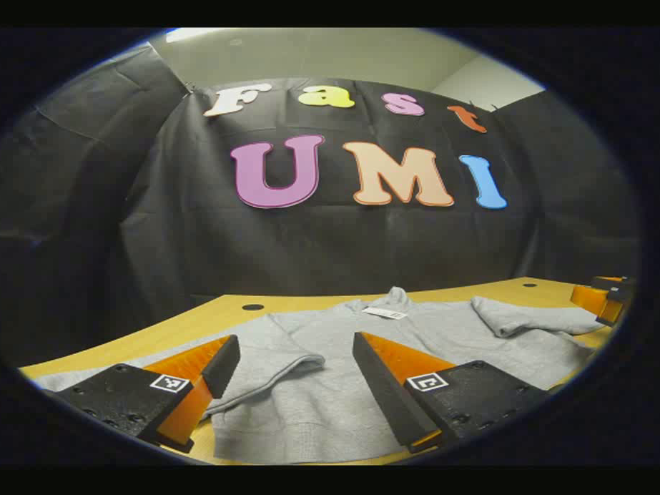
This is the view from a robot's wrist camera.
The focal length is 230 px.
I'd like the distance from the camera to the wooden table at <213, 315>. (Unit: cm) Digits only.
45.2
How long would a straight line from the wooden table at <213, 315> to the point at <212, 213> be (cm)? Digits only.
36.6
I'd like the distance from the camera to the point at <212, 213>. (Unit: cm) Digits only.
63.6
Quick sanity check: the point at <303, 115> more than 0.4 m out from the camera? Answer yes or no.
yes
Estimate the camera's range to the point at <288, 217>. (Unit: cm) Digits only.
66.8
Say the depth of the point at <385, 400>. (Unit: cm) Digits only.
8.0
